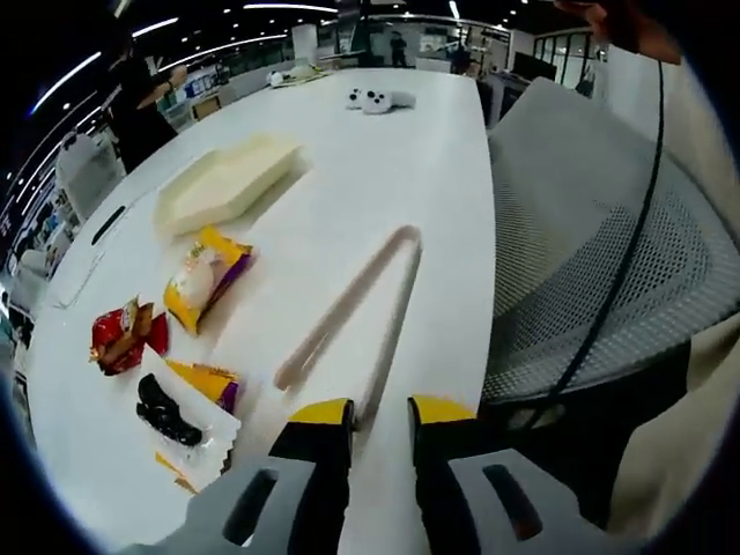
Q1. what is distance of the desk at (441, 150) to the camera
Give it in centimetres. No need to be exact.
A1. About 29 cm.

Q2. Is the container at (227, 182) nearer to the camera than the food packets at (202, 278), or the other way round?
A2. The food packets.

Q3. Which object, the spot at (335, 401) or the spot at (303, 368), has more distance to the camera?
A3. The spot at (303, 368).

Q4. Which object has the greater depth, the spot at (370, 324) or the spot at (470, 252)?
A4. The spot at (470, 252).

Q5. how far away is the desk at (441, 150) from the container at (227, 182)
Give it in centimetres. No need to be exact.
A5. About 29 cm.

